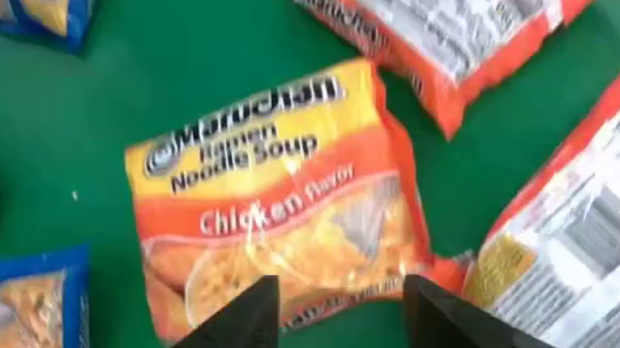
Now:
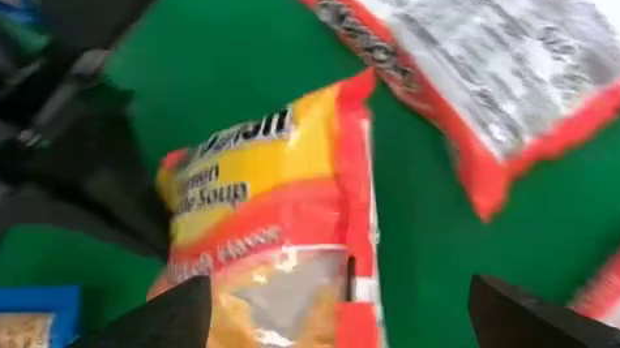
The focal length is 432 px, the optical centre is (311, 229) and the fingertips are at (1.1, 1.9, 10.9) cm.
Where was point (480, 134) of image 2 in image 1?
[438, 65]
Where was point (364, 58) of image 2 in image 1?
[334, 24]
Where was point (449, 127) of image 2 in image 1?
[411, 63]
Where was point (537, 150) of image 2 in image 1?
[483, 76]
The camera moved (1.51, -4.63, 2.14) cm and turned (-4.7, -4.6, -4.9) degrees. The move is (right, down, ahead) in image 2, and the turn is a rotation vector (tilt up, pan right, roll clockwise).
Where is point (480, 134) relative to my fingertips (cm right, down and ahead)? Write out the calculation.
Match in image 1: (438, 65)
Lens distortion: small
Corrected for the turn = (438, 65) rotated by (4.7, 4.6, 4.9) degrees = (498, 31)
Parallax in y = 31 - 134 = -103 px
Pixels from centre = 31 - 229 = -198 px
Depth = (focal length * move down - pixels from centre * move ahead) / parallax = (432 * (-4.63) - (-198) * 2.14) / (-103) = (-2000.16 - (-423.72)) / (-103) = -1576.44 / (-103) = 15.3 cm
Right of the camera = (x - centre x) * depth / focal length = (480 - 311) * 15.3 / 432 = 6.0 cm
Down from the camera = (y - centre y) * depth / focal length = (134 - 229) * 15.3 / 432 = -3.4 cm
From the fingertips = (right, down, depth) - fingertips = (6.0, -3.4, 15.3) - (1.1, 1.9, 10.9) = (4.9, -5.3, 4.4) cm
Between the fingers? no
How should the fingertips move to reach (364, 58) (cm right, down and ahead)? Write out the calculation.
Match in image 1: (334, 24)
Lens distortion: small
Corrected for the turn = (334, 24) rotated by (4.7, 4.6, 4.9) degrees = (391, -19)
Parallax in y = -19 - 58 = -77 px
Pixels from centre = -19 - 229 = -248 px
Depth = (focal length * move down - pixels from centre * move ahead) / parallax = (432 * (-4.63) - (-248) * 2.14) / (-77) = (-2000.16 - (-530.72)) / (-77) = -1469.44 / (-77) = 19.1 cm
Right of the camera = (x - centre x) * depth / focal length = (364 - 311) * 19.1 / 432 = 2.3 cm
Down from the camera = (y - centre y) * depth / focal length = (58 - 229) * 19.1 / 432 = -7.6 cm
From the fingertips = (right, down, depth) - fingertips = (2.3, -7.6, 19.1) - (1.1, 1.9, 10.9) = (1.2, -9.5, 8.2) cm
Between the fingers? no
